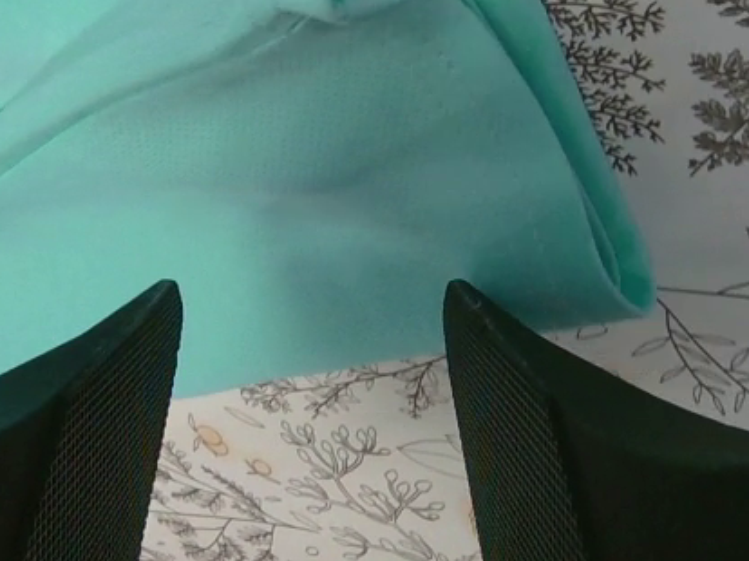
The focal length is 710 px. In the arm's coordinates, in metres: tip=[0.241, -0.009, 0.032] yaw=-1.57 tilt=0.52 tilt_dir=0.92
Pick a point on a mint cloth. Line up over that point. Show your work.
Mint cloth: pixel (96, 28)
Spot straight below the gripper: (354, 235)
Offset right in the picture ≈ -0.065 m
Offset up in the picture ≈ 0.042 m
Picture right, in the arm's axes = (cos(yaw), sin(yaw)) = (cos(-1.57), sin(-1.57)) = (0.001, -1.000)
Picture up, in the arm's axes = (-sin(yaw), cos(yaw)) = (1.000, 0.001)
Move = offset right × picture right + offset up × picture up = -0.065 × (0.001, -1.000) + 0.042 × (1.000, 0.001) = (0.042, 0.065) m
Goal = tip + move = (0.241, -0.009) + (0.042, 0.065) = (0.283, 0.056) m
Length of the move = √(0.042² + 0.065²) = 0.077 m
Lined up already (within 0.02 m)? 0.077 ≥ 0.02, so no
